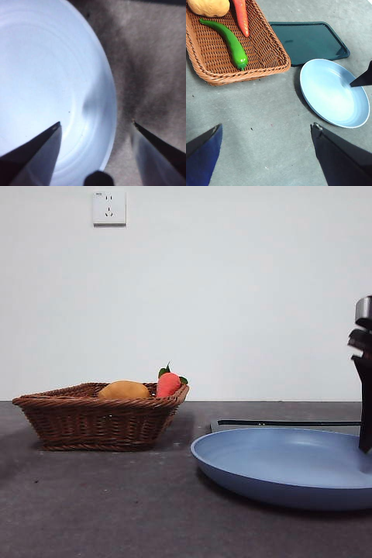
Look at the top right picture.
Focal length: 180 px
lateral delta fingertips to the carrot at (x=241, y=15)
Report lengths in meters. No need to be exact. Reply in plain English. Measured left/right from the fingertips, the carrot at (x=241, y=15) sits 0.06 m to the left.
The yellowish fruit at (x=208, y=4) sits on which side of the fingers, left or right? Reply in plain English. To line up with the yellowish fruit at (x=208, y=4), the gripper must shift left.
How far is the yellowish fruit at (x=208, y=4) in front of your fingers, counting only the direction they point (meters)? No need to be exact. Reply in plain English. The forward offset of the yellowish fruit at (x=208, y=4) from the gripper's fingertips along the gripper's axis is 0.33 m.
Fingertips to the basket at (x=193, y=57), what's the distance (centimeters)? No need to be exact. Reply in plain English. The basket at (x=193, y=57) sits 23 cm from the gripper's fingertips.
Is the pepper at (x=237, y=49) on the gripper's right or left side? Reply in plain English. To reach the pepper at (x=237, y=49), the hand has to go left.
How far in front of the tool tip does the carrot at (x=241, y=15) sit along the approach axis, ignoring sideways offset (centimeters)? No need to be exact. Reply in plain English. Only counting the approach direction, the carrot at (x=241, y=15) is forward of the fingertip plane by 36 cm.
